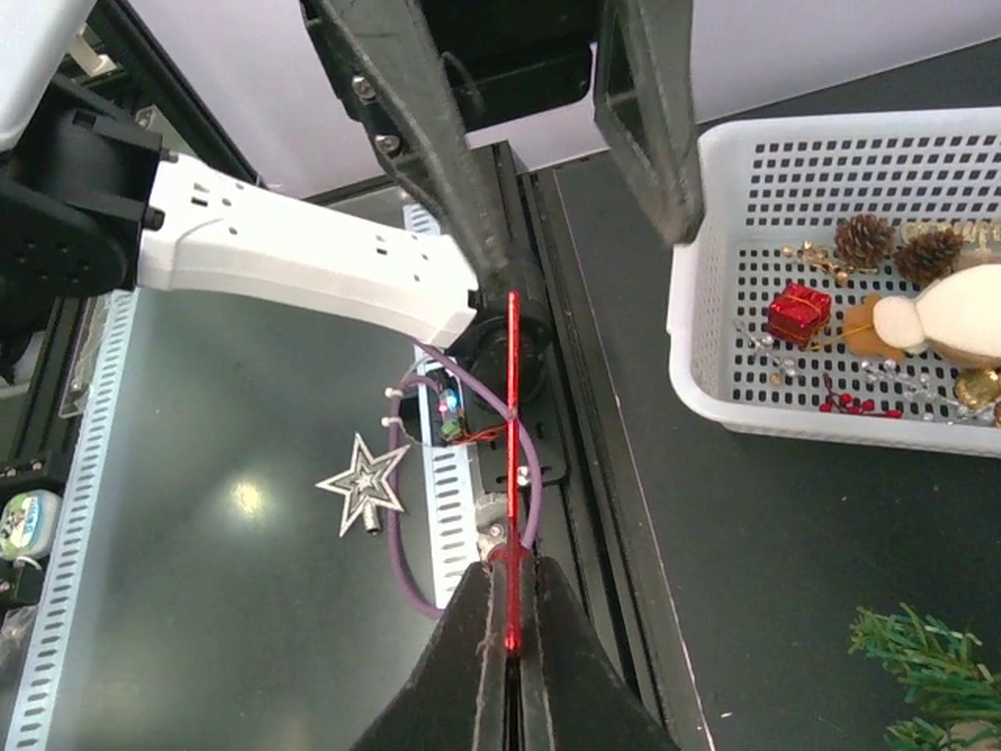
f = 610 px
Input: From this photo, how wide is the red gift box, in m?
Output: 0.045 m.
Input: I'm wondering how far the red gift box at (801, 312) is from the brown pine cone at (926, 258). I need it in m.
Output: 0.111 m.
